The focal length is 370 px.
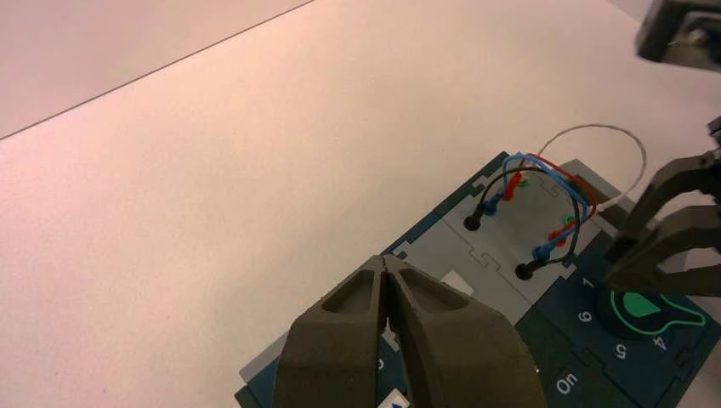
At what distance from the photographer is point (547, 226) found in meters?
0.33

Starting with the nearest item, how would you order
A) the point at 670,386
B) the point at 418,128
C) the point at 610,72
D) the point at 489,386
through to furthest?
the point at 489,386 < the point at 670,386 < the point at 418,128 < the point at 610,72

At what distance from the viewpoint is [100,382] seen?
0.891 ft

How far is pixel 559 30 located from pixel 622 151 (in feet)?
0.62

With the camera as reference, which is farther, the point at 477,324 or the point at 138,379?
the point at 138,379

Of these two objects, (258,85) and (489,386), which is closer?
(489,386)

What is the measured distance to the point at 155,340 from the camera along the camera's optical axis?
28.5 centimetres

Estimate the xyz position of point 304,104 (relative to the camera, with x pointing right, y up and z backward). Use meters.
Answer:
(-0.059, 0.108, -0.396)

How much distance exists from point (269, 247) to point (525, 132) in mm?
283

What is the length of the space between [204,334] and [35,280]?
0.16m

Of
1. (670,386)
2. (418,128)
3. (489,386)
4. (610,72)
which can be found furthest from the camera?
(610,72)

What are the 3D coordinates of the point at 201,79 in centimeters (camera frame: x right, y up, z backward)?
(-17.7, 14.2, -41.2)

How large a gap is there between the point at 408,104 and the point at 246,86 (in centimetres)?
18.1

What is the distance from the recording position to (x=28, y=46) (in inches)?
13.67

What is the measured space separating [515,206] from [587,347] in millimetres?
126

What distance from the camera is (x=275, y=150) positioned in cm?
36.9

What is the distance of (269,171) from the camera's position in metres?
0.36

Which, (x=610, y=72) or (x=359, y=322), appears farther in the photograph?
(x=610, y=72)

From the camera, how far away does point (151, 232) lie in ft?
1.07

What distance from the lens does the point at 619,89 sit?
41.4 cm

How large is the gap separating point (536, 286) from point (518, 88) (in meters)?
0.23

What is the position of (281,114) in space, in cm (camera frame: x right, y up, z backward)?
(-8.3, 9.7, -39.0)

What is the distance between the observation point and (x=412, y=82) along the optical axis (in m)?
0.41
